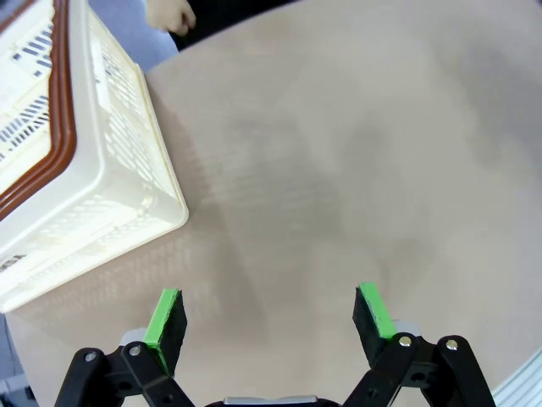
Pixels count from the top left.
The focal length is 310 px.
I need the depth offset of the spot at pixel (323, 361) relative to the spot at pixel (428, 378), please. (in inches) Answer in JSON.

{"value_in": 8.2}

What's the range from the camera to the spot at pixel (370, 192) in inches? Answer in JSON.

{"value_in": 12.8}

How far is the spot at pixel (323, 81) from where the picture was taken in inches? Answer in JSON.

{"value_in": 14.0}

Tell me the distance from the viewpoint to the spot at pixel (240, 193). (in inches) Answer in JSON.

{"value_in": 13.4}

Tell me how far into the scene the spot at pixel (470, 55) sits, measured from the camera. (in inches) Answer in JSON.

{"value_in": 13.6}

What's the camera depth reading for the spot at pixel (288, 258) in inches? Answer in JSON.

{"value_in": 12.6}

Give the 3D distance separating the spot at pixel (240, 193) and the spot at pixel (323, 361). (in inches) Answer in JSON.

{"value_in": 8.1}

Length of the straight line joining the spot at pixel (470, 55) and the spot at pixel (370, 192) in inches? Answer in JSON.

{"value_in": 11.1}

